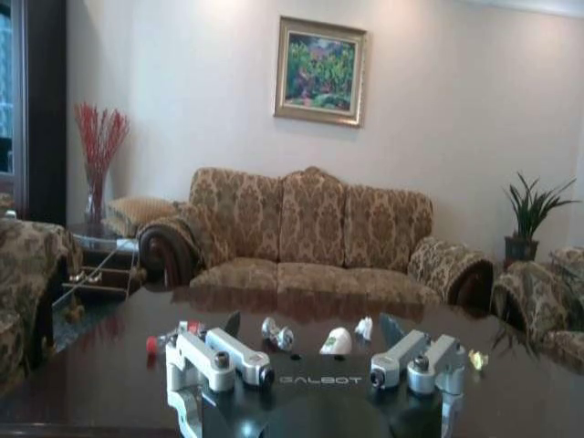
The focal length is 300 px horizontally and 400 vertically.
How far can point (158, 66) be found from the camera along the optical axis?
2703mm

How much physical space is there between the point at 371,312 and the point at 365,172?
1.67 m

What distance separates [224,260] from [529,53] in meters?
3.29

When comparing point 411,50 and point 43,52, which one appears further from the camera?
point 411,50

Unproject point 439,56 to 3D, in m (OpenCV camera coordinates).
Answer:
(1.382, -1.184, 2.886)

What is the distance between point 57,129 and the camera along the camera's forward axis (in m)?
2.55

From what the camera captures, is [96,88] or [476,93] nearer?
[96,88]

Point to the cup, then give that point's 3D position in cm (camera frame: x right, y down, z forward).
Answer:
(336,341), at (11.9, 28.2, 90.3)

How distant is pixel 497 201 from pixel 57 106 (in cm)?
416.3

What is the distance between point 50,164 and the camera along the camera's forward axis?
248.9cm

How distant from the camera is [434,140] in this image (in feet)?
9.59

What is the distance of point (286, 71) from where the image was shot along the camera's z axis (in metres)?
2.77

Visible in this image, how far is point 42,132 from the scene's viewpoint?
2.39 metres

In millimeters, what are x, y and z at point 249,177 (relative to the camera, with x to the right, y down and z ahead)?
(-409, -265, 2548)

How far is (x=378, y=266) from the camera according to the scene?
2519 millimetres

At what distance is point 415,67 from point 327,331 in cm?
246.4

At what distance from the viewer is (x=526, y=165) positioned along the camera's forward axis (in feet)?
9.85

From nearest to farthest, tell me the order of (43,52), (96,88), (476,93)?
1. (43,52)
2. (96,88)
3. (476,93)
